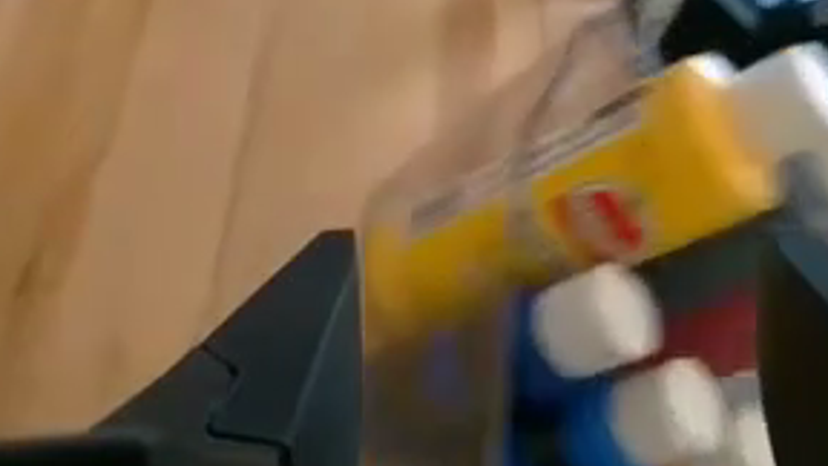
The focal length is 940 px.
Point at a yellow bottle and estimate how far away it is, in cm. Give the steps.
Position in the image: (639, 182)
Opposite edges: (573, 127), (629, 263)
Size in the image = √((629 - 573)² + (263 - 127)²) = 147 px
Actual size ≈ 4.4 cm
Depth = focal length · actual size / size in the image = 940 · 4.4 / 147 = 28.1 cm
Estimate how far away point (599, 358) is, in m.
0.256
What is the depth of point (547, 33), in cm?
54.2
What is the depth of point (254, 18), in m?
0.358
